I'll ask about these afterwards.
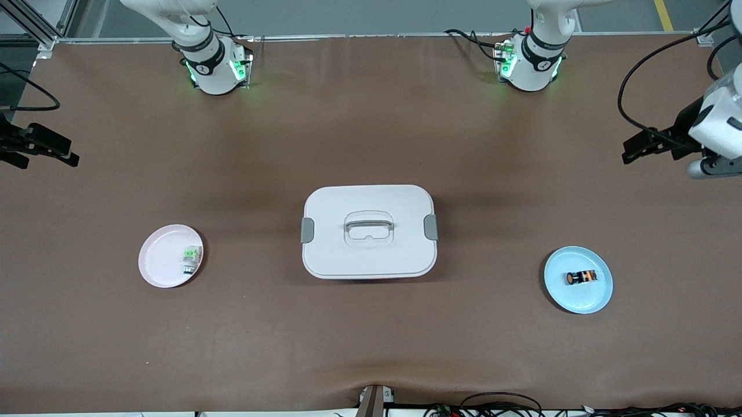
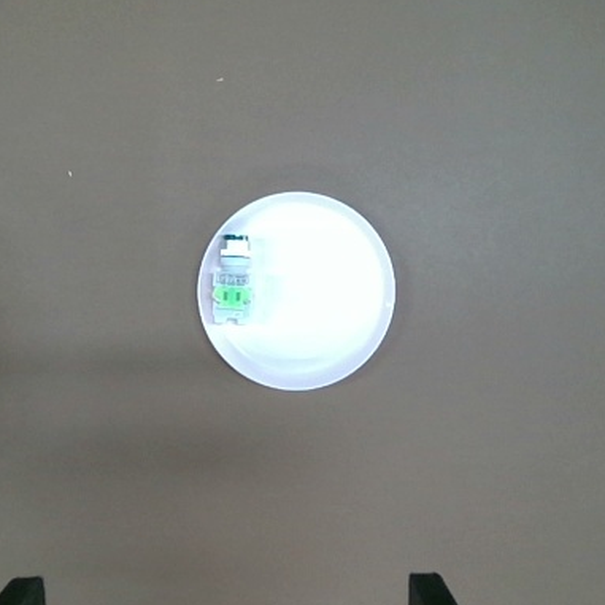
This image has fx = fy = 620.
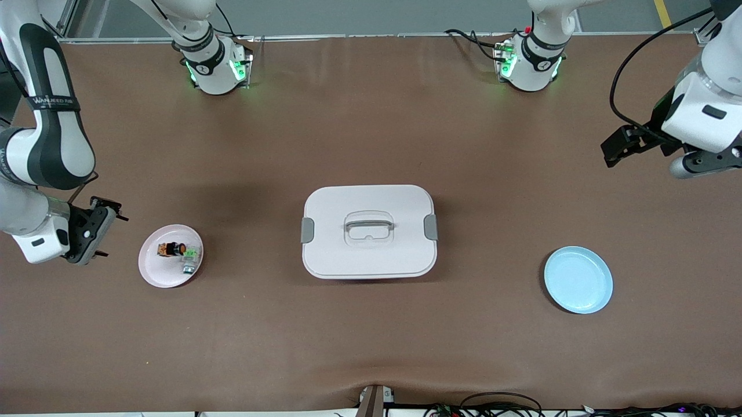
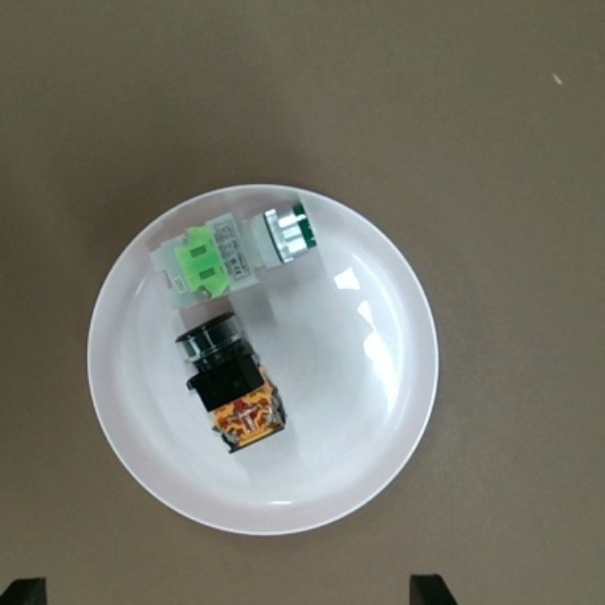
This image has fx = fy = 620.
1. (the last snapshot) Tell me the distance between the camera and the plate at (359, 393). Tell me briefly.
About 13.1in from the camera.
